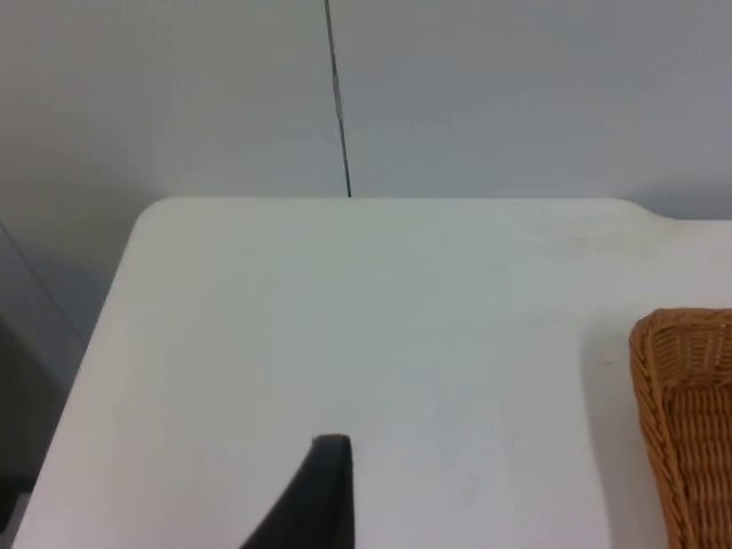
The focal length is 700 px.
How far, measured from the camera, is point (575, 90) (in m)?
0.619

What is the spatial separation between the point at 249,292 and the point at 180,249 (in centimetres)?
9.4

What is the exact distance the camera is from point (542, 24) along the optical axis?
569 millimetres

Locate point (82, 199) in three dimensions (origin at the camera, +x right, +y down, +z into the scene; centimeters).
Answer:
(-30.2, -9.2, 74.3)

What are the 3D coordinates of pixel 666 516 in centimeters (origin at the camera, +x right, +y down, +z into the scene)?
(19.0, 14.7, 45.4)

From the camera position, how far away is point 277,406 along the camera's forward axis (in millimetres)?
564

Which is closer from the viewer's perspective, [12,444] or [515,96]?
[515,96]

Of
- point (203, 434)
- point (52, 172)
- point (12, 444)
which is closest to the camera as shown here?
point (203, 434)

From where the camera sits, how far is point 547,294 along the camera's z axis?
624 mm

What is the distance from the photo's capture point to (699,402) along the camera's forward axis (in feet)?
1.766

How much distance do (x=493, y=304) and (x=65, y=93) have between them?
0.427m

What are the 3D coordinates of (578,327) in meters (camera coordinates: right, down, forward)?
(0.177, 0.034, 0.599)

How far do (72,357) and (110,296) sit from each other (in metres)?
0.384

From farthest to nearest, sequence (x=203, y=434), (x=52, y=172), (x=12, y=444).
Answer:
(x=12, y=444) → (x=52, y=172) → (x=203, y=434)

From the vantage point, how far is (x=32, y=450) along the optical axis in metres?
1.180

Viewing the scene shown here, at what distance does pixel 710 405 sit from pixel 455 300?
216 mm

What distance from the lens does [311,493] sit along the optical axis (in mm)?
101

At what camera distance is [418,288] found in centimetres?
63.6

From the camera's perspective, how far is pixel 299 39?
58.8 centimetres

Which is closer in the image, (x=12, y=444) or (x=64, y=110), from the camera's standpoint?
(x=64, y=110)

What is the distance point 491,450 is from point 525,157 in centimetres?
29.2

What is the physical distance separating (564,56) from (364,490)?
0.389 meters
